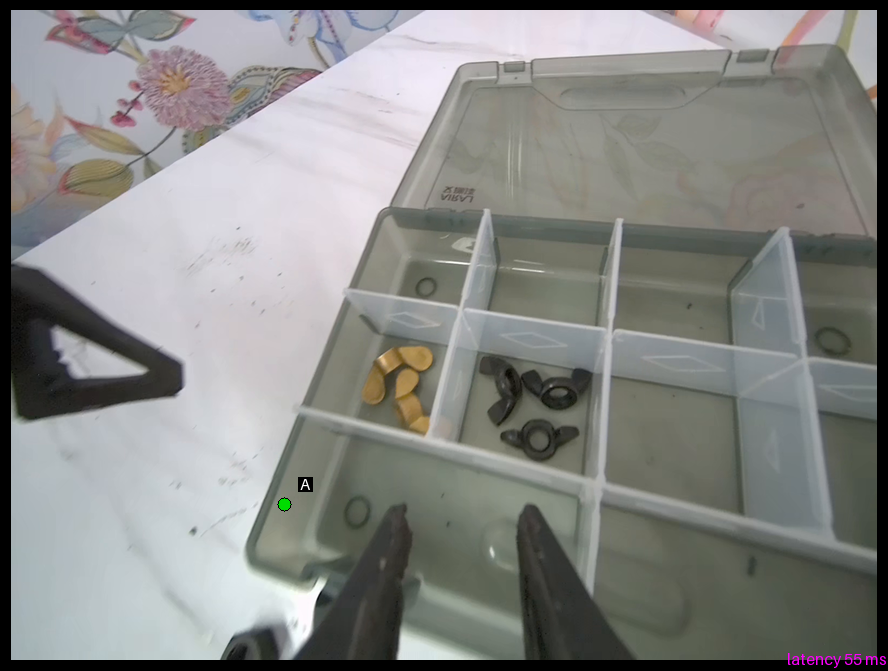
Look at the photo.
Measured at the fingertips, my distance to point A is 5.1 inches.
